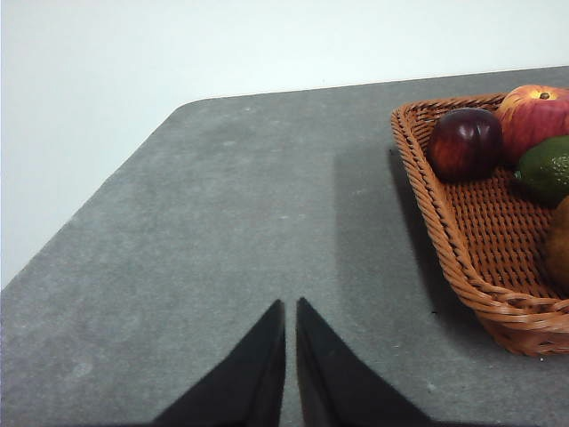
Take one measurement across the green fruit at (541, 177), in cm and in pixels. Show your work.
Real size ≈ 4.6 cm
Endpoints: (541, 142), (541, 201)
Size in the image = 201 − 142 = 59 px
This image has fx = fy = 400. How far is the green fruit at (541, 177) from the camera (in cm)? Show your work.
Depth = focal length × real size ÷ size in the image = 400 × 4.6 ÷ 59 = 31.2 cm
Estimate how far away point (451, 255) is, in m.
0.220
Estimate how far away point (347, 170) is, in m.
0.448
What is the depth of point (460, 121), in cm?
34.8
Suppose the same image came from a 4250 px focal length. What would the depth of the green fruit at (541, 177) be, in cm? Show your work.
Depth = focal length × real size ÷ size in the image = 4250 × 4.6 ÷ 59 = 331.4 cm
